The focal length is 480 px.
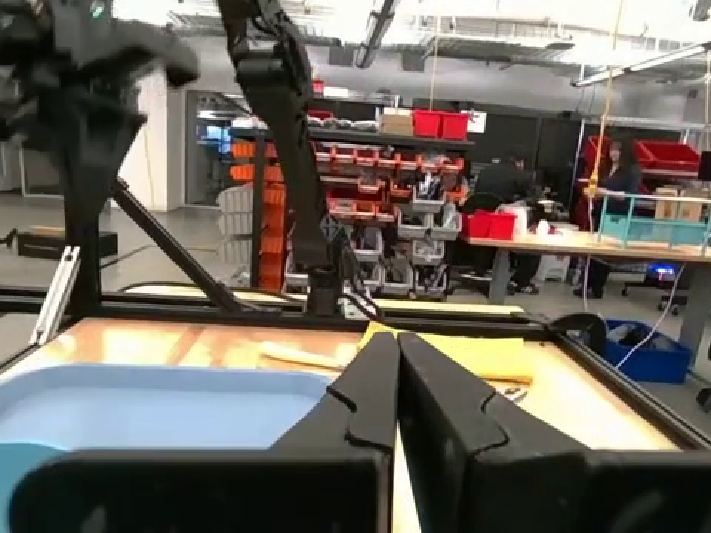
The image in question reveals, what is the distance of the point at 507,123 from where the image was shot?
14.417 feet

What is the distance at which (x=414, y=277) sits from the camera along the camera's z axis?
7.885 ft

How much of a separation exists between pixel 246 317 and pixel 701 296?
300.6 centimetres

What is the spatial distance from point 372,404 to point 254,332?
670mm

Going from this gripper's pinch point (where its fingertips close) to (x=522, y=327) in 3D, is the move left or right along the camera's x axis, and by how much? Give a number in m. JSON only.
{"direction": "right", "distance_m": 0.261}

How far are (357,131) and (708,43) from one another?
396.5 centimetres

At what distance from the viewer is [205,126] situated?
193.35 inches

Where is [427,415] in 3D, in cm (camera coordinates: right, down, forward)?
(1.1, 2.3, 7.3)

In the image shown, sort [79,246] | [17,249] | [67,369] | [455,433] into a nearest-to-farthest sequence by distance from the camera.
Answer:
1. [455,433]
2. [67,369]
3. [79,246]
4. [17,249]

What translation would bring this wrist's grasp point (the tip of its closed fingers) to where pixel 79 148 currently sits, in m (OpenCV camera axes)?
(-0.196, -0.099, 0.209)

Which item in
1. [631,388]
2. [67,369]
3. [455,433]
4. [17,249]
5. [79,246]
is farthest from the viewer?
[17,249]

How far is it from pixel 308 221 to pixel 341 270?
10.7 centimetres

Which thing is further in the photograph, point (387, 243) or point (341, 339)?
point (387, 243)

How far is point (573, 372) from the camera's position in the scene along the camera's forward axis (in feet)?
2.140

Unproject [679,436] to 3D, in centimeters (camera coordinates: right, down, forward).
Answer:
(33.1, 17.4, 49.1)

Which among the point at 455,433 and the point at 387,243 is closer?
the point at 455,433

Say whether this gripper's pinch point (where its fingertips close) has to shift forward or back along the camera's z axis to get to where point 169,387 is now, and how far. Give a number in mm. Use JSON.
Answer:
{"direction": "forward", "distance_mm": 408}

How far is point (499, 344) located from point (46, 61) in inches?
25.63

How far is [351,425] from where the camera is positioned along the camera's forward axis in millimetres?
62

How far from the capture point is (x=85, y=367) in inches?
20.16

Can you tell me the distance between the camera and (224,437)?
440 mm

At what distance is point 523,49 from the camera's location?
4680 mm

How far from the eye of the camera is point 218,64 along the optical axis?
482.4 centimetres

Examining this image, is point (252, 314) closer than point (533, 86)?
Yes

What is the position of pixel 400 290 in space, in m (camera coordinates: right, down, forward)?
(0.215, 0.118, 2.307)

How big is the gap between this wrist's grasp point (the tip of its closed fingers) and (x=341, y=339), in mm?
611

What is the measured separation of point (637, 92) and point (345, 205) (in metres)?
4.057
